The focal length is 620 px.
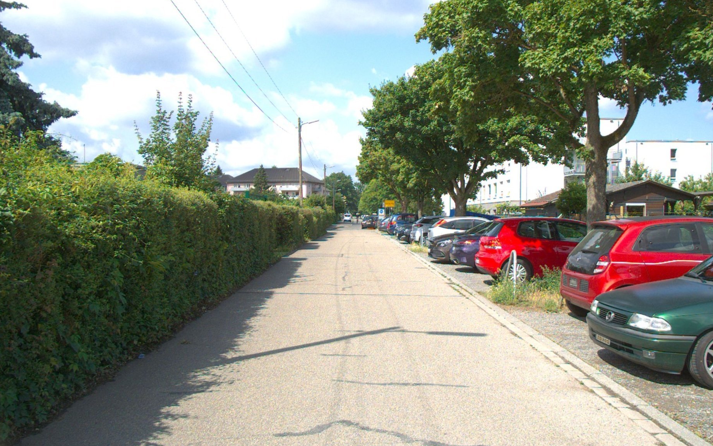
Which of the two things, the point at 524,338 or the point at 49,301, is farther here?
the point at 524,338

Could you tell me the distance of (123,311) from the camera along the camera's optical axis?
20.5 feet

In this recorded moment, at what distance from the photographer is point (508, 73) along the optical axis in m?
10.8

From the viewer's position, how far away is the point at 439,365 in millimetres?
6458

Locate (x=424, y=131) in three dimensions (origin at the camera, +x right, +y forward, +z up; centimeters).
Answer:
(253, 2336, 325)

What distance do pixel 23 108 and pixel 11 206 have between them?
28.8m

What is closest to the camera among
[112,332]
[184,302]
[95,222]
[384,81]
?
[95,222]

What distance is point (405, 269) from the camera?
692 inches

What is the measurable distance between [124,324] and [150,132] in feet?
19.8

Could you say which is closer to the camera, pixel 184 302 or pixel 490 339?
pixel 490 339

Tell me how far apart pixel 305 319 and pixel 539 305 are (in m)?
4.14

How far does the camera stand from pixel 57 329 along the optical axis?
490 cm

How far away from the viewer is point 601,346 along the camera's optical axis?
7286 millimetres

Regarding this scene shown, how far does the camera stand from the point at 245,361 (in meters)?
6.52

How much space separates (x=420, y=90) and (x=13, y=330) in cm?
2089

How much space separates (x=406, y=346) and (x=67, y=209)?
155 inches

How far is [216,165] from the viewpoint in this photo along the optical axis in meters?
14.7

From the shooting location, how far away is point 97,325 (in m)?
5.77

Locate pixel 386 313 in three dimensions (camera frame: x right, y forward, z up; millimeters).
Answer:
(474, 9826, -1353)

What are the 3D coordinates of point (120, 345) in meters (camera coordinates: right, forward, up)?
(-2.42, 6.49, -1.20)

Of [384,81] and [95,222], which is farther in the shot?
[384,81]

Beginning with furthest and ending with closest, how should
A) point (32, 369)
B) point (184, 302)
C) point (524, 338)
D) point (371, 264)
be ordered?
1. point (371, 264)
2. point (184, 302)
3. point (524, 338)
4. point (32, 369)

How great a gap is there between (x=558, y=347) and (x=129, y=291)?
4908 mm
